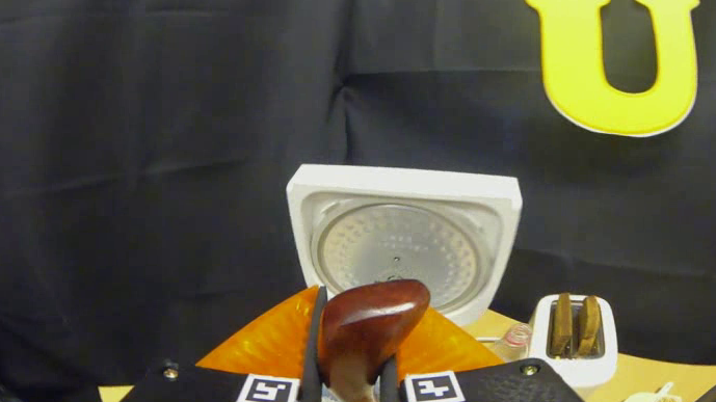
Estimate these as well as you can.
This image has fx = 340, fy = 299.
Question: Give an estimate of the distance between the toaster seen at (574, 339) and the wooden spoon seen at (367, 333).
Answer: 414 millimetres

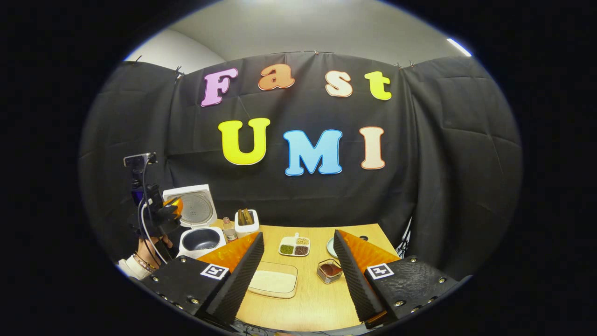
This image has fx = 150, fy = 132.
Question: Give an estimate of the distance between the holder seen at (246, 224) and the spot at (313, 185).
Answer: 477 millimetres

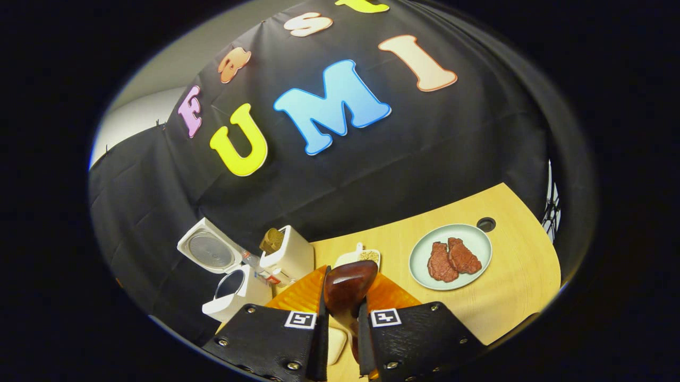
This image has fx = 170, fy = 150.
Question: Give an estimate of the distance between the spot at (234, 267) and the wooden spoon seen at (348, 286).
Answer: 703 millimetres

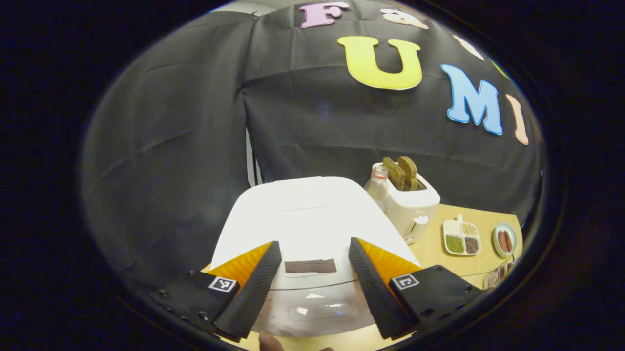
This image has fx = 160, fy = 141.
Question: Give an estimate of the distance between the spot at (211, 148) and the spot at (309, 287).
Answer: 706 millimetres

